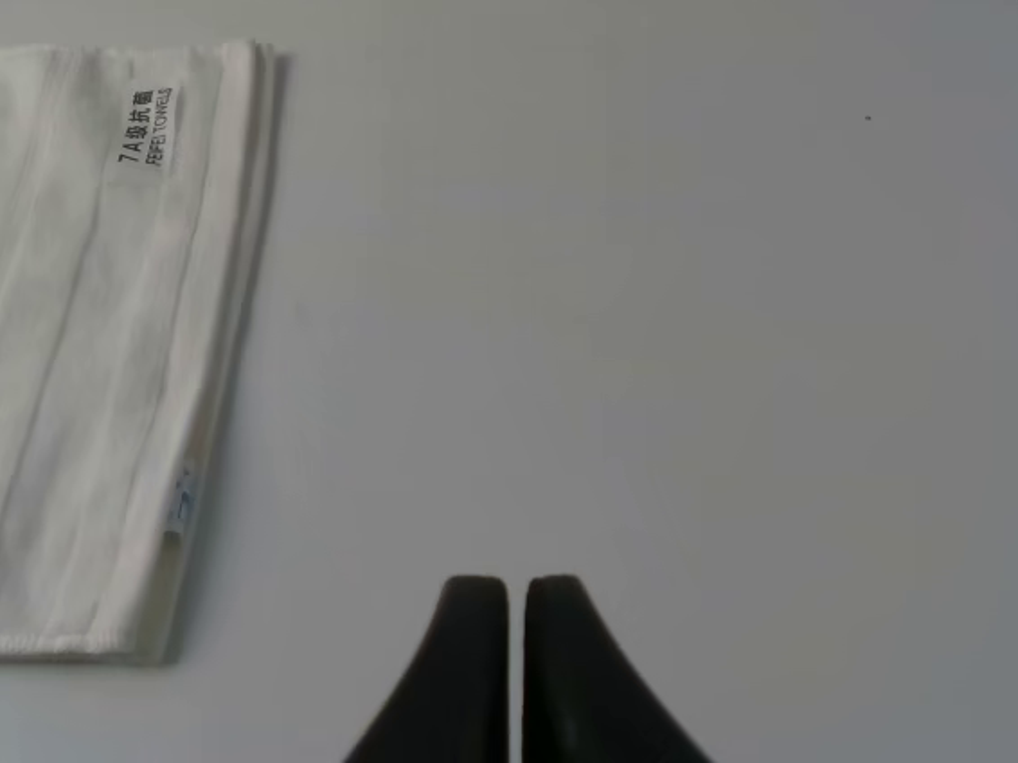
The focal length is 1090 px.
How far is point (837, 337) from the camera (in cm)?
44.5
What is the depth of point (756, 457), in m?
0.412
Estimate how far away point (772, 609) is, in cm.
37.6
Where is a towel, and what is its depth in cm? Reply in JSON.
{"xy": [81, 186], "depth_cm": 51.0}
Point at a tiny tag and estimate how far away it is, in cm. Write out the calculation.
Location: (144, 143)
Edge pixels: (123, 122), (173, 131)
Size in the image = √((173 - 123)² + (131 - 122)²) = 51 px
Physical size ≈ 2.6 cm
Distance from the camera = focal length · physical size / size in the image = 1090 · 2.6 / 51 = 55.6 cm
